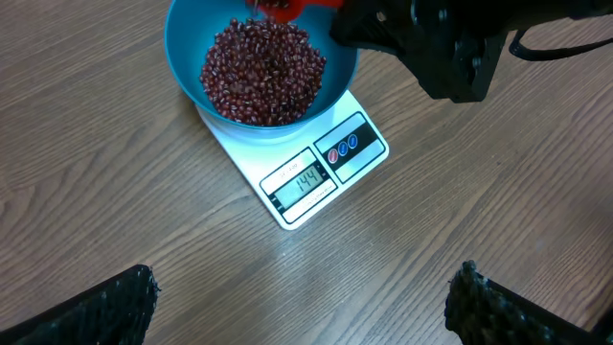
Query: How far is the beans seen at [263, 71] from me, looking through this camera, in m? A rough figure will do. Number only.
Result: 0.31
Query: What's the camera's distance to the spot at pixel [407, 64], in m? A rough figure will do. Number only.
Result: 0.14
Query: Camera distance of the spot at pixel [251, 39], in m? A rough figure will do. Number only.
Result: 0.32
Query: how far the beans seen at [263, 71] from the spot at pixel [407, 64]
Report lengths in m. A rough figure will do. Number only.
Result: 0.19
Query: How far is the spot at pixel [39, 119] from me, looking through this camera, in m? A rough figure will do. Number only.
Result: 0.33
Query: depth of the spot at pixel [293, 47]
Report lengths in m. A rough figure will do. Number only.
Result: 0.32
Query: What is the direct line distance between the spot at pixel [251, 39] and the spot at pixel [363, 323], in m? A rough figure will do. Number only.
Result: 0.32
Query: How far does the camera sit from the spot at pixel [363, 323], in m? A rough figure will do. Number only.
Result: 0.33
